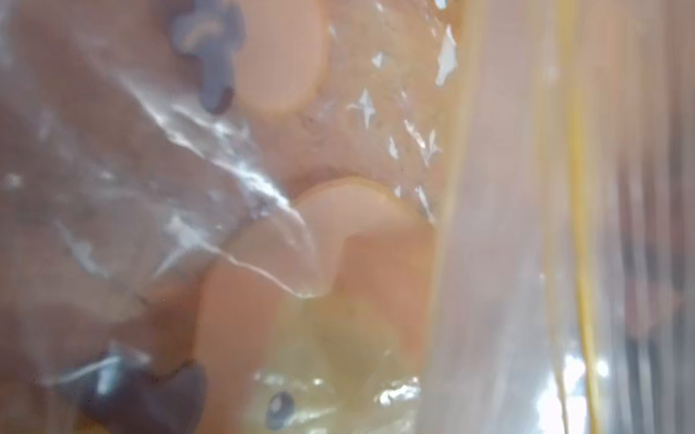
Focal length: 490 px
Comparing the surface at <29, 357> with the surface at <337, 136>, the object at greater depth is the surface at <337, 136>.
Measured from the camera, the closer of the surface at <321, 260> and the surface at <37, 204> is the surface at <37, 204>.
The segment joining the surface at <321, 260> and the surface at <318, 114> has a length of 3.1 centimetres.
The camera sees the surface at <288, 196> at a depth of 10.5 centimetres.
